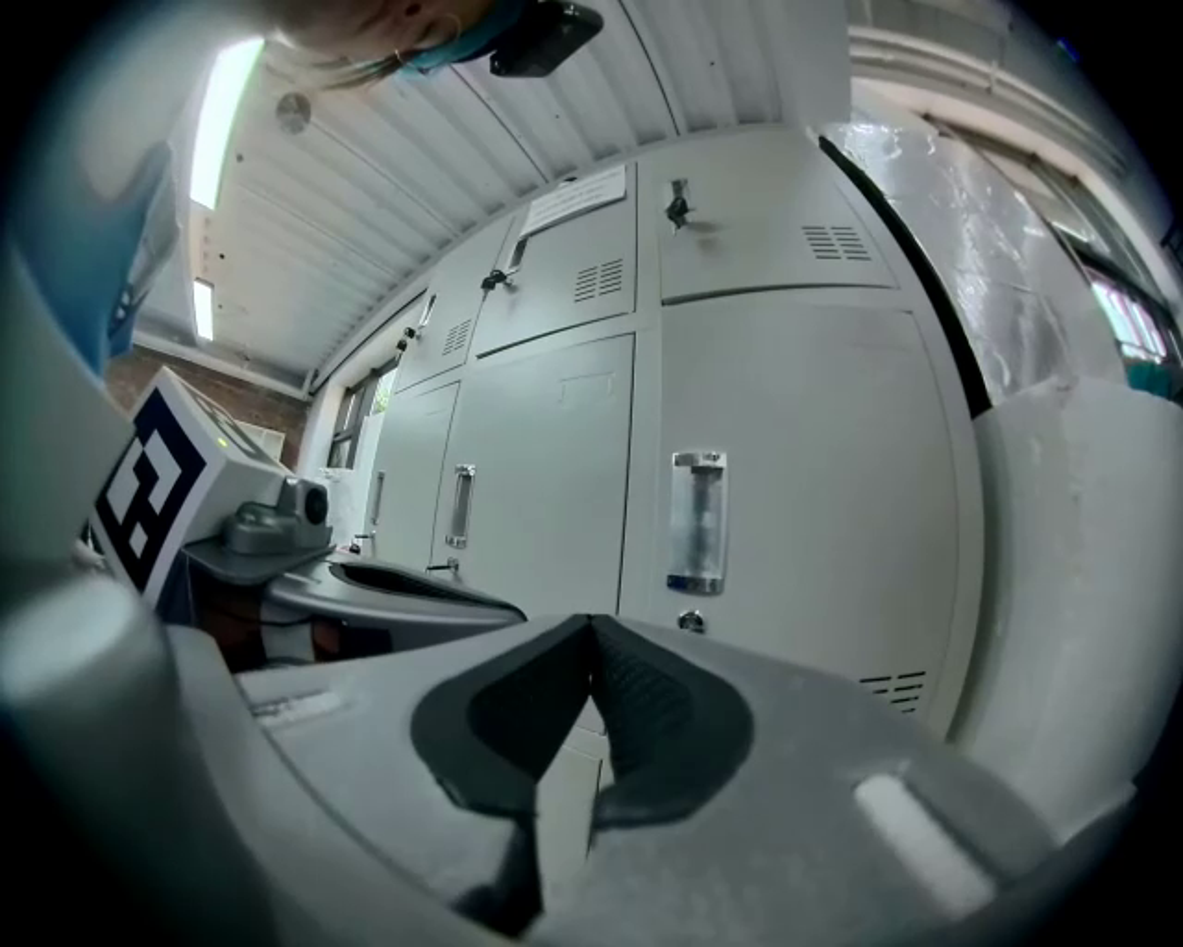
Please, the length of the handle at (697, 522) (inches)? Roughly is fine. It's about 5 in long.
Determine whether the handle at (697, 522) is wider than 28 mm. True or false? true
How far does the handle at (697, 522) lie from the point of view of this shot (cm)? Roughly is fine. It's 22 cm away.
